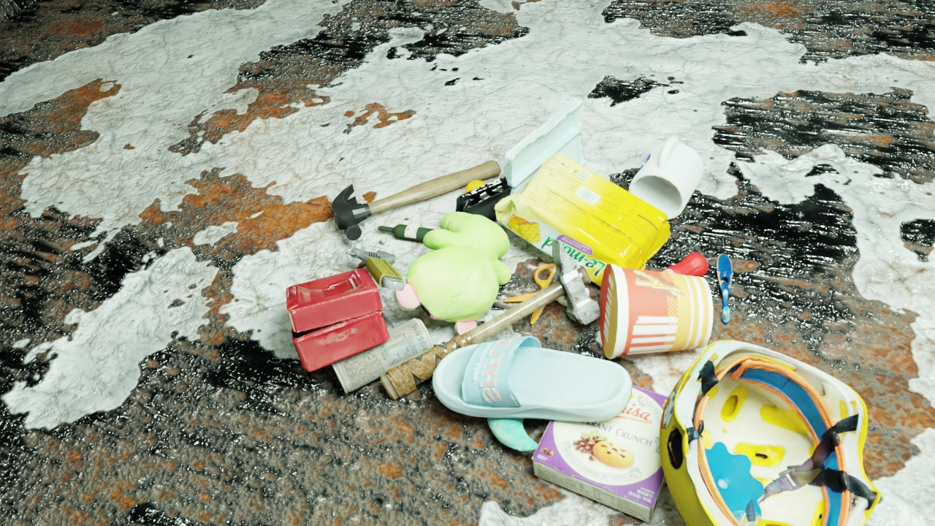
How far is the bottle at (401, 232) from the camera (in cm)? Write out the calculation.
Edge pixels: (377, 227), (425, 234)
Actual size ≈ 8.1 cm
Size in the image = √((425 - 377)² + (234 - 227)²) = 49 px
Focal length ≈ 670 px
Depth = focal length · actual size / size in the image = 670 · 8.1 / 49 = 110.8 cm
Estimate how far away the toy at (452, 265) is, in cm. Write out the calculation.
Edge pixels: (487, 217), (437, 320)
Actual size ≈ 16.6 cm
Size in the image = √((487 - 437)² + (320 - 217)²) = 114 px
Depth = focal length · actual size / size in the image = 670 · 16.6 / 114 = 97.6 cm
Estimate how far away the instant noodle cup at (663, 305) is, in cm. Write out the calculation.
Edge pixels: (600, 311), (713, 311)
Actual size ≈ 14.9 cm
Size in the image = 713 - 600 = 113 px
Depth = focal length · actual size / size in the image = 670 · 14.9 / 113 = 88.3 cm
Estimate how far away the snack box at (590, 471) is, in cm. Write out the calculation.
Edge pixels: (636, 386), (636, 517)
Actual size ≈ 15.6 cm
Size in the image = 517 - 386 = 131 px
Depth = focal length · actual size / size in the image = 670 · 15.6 / 131 = 79.8 cm
